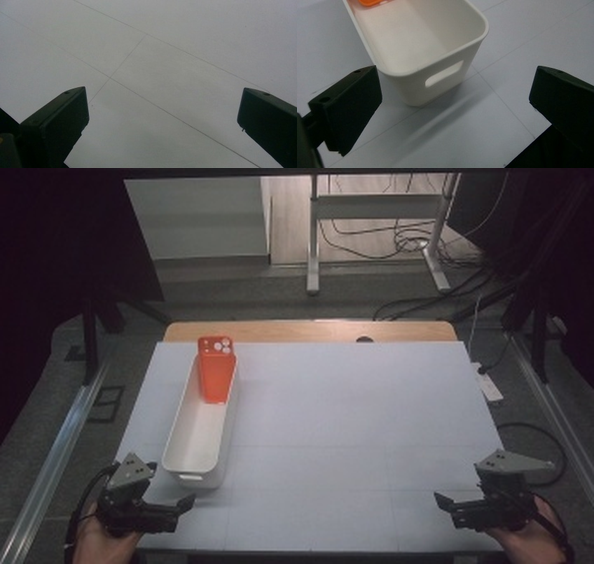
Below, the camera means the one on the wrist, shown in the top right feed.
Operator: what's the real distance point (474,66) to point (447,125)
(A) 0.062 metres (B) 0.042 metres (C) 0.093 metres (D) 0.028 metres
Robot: (C)
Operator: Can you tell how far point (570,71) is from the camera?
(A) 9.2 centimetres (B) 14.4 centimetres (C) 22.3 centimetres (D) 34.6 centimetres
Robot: (C)
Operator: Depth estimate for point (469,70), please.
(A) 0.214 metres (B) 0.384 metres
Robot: (A)
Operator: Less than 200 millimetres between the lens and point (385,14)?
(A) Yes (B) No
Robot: (B)
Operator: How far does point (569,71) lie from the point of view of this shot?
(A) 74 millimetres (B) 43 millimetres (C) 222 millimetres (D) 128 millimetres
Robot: (C)
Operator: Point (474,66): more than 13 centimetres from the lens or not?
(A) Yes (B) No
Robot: (A)
